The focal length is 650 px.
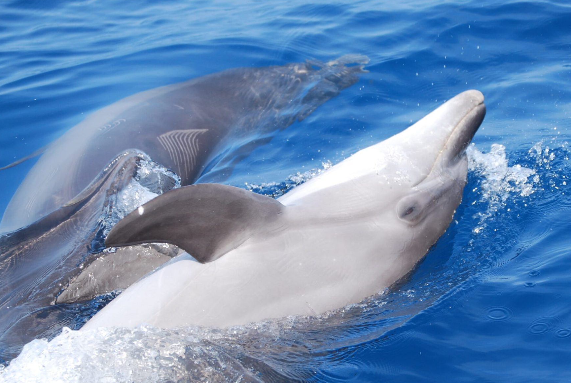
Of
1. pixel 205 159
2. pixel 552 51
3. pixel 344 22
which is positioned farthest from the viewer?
pixel 344 22

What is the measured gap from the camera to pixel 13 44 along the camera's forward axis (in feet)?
40.8

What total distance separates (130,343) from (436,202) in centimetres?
274

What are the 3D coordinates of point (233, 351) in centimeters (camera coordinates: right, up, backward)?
(-35, -106, -427)

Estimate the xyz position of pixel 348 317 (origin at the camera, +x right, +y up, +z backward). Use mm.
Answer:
(469, -938, -4757)

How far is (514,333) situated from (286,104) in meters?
5.58

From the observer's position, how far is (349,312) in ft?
15.7

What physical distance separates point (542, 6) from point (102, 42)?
319 inches

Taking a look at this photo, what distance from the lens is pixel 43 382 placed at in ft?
12.6

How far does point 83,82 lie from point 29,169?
2.99 m

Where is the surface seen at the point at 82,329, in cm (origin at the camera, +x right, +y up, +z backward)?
(-142, -97, -456)

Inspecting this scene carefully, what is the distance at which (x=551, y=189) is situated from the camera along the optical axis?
6463mm

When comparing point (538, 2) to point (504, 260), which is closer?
point (504, 260)

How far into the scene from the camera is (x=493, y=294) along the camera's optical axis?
5138mm

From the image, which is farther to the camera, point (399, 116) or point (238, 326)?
point (399, 116)

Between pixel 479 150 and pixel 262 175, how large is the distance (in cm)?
260

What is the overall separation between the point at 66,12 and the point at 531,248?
1160cm

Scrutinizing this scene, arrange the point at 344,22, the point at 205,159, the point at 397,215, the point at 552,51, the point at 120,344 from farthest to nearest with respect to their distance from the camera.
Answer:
the point at 344,22 > the point at 552,51 > the point at 205,159 > the point at 397,215 > the point at 120,344

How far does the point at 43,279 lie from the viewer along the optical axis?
5.76 m

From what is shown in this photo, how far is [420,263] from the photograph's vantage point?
532cm

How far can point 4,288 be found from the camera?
5.86 metres

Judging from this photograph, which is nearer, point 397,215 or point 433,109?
point 397,215

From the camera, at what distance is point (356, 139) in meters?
8.40
